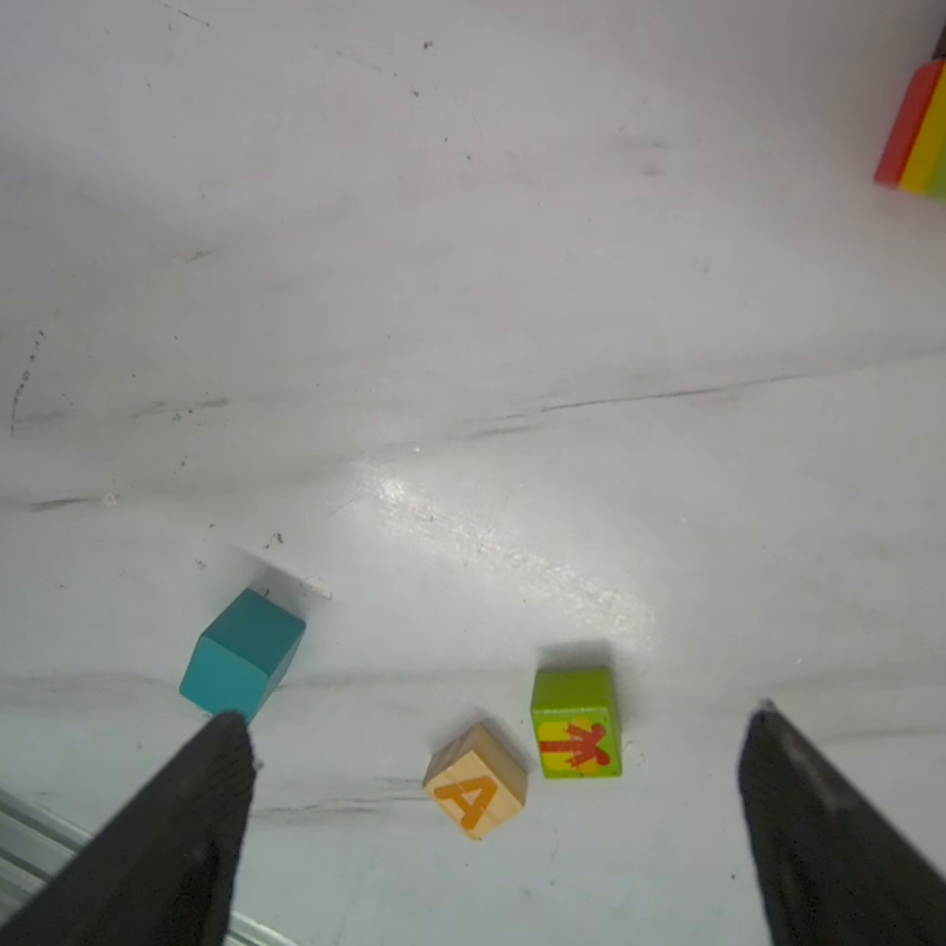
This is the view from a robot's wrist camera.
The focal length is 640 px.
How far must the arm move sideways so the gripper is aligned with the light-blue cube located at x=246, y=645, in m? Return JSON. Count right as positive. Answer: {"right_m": -0.091}
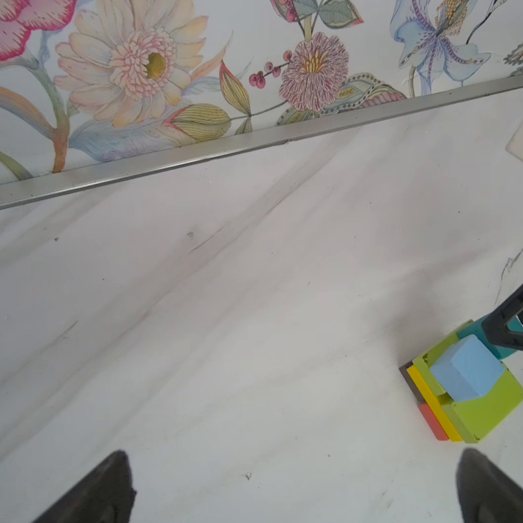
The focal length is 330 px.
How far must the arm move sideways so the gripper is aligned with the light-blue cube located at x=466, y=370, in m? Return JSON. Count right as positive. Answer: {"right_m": 0.118}
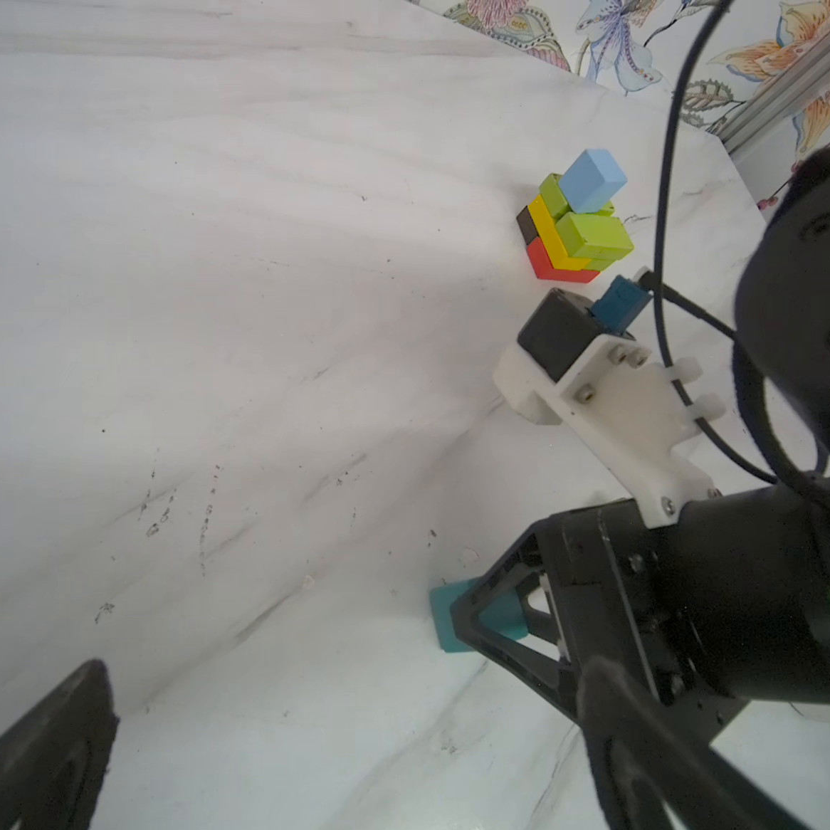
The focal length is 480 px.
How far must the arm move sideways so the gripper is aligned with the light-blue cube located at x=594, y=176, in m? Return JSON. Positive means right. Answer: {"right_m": 0.184}
